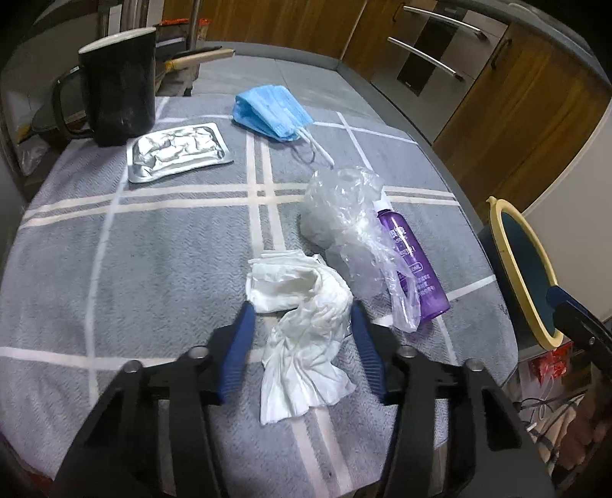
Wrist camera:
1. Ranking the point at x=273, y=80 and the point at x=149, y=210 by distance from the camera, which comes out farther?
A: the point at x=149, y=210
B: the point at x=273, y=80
B: the point at x=273, y=80
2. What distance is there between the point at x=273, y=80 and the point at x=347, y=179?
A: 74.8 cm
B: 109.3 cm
B: 109.3 cm
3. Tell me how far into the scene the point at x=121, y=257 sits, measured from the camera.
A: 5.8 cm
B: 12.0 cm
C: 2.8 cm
B: 12.0 cm
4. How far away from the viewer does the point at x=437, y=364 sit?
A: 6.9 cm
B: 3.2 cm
A: 6.9 cm
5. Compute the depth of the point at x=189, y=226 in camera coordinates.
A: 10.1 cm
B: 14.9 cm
B: 14.9 cm
